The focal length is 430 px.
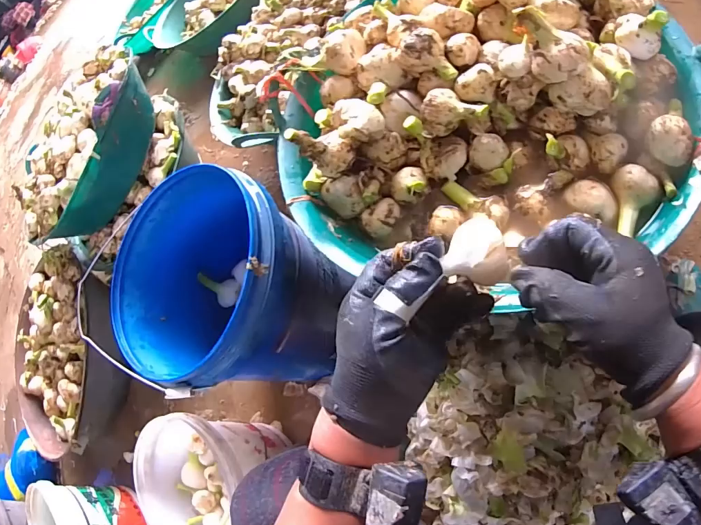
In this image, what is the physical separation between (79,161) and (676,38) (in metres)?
1.10

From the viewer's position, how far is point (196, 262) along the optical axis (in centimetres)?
78.9

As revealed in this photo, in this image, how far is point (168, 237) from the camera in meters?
0.71

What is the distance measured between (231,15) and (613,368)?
157.1 cm

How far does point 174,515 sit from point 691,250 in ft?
3.65

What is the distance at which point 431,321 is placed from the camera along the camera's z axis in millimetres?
295

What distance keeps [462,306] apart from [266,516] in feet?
0.82

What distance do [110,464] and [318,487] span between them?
1230mm

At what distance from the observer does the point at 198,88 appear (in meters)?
1.46

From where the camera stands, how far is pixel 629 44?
368mm

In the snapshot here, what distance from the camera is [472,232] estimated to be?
0.28 meters

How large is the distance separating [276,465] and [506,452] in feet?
0.96

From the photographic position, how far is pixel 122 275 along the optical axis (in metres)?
0.64

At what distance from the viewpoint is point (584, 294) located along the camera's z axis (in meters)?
0.21

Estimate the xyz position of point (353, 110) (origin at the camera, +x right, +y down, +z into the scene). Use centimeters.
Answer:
(-0.1, -17.3, 46.7)

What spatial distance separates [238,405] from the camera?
914mm

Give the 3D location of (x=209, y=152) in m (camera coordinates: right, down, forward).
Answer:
(-0.446, -0.333, 1.235)

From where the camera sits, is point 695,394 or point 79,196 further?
point 79,196

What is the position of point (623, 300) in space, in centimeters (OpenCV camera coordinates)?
(14.3, 2.0, 19.1)
